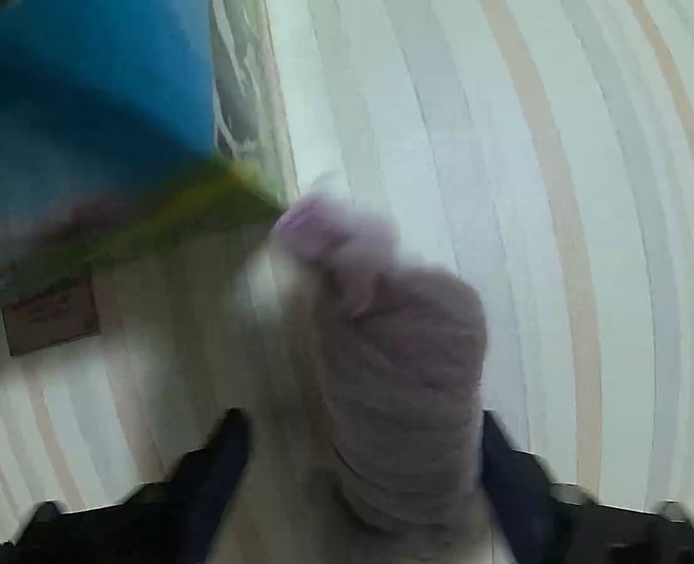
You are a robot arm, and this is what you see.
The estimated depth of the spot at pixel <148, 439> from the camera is 131mm.
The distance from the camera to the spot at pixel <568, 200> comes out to 119mm.
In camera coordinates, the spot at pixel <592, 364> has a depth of 120mm.
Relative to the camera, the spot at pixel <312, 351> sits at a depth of 126mm.
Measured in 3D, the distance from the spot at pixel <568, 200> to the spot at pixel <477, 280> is 46mm.
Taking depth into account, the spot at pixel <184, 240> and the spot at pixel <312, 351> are 59mm apart.
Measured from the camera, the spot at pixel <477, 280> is 122mm away.
